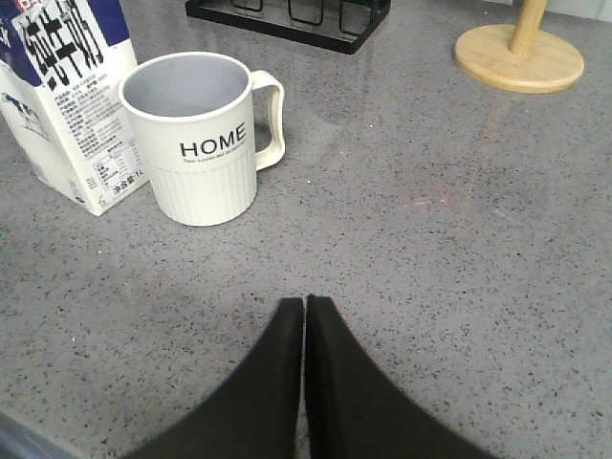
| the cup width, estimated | 11 cm |
